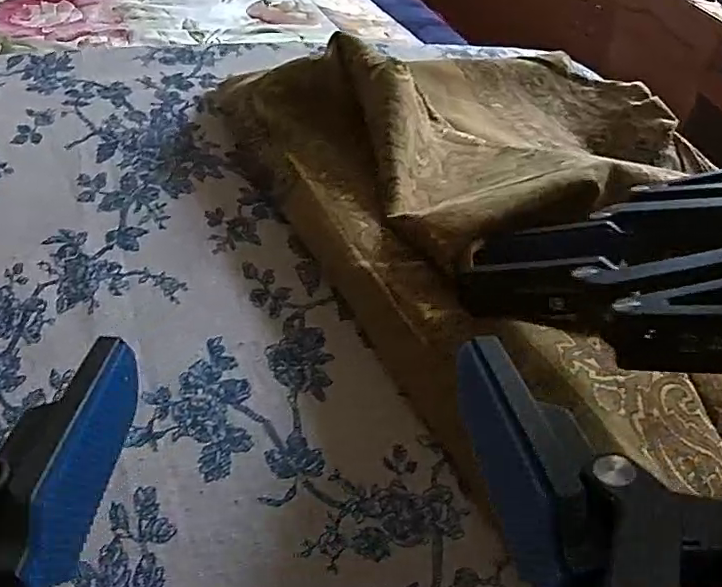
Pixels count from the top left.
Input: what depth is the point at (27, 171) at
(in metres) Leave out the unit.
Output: 0.251
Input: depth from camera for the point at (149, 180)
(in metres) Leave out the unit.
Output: 0.270
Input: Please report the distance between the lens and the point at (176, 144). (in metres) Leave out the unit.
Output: 0.294
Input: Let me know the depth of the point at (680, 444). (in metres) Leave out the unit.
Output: 0.218
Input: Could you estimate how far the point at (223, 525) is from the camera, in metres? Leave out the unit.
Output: 0.173
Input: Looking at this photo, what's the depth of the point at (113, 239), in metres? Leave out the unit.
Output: 0.239
